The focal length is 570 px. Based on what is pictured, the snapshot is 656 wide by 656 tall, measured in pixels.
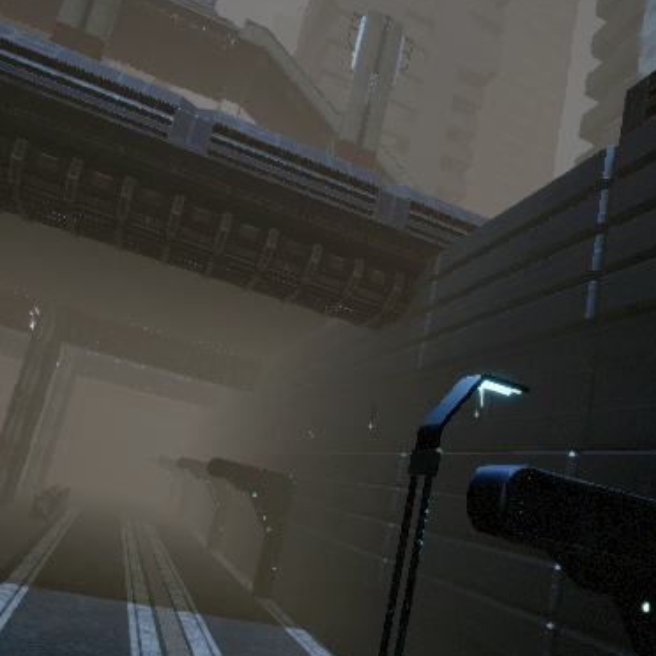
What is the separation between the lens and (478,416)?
12.9m

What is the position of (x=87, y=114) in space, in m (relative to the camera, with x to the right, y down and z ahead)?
(-5.92, -5.16, 14.11)

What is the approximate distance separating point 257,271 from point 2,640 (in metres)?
10.9

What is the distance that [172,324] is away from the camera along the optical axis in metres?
32.0

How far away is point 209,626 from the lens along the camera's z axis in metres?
15.4

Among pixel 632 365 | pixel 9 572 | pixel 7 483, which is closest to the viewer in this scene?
pixel 632 365

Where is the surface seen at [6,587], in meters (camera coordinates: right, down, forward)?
(-8.93, 7.21, 14.54)

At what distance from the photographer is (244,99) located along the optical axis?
35588 millimetres

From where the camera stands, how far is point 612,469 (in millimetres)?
8817

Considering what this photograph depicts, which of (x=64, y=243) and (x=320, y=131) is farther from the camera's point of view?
(x=320, y=131)

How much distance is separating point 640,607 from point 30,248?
25.5 m

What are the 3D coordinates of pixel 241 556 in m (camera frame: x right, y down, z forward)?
(-4.53, 11.87, 28.05)

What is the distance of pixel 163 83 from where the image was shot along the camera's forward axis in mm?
58666

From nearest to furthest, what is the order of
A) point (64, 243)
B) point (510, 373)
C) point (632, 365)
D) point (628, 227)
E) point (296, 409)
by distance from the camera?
point (632, 365), point (628, 227), point (510, 373), point (64, 243), point (296, 409)

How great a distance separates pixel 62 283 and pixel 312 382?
46.4ft

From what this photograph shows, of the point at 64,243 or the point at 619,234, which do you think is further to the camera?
the point at 64,243

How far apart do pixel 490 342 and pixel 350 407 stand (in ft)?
26.8

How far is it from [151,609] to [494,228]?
14.4 m

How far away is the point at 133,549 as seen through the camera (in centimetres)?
2605

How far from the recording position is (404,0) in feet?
175

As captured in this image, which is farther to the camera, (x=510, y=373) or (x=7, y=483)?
(x=7, y=483)

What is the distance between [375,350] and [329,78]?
36964 millimetres

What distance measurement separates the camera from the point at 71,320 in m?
32.9
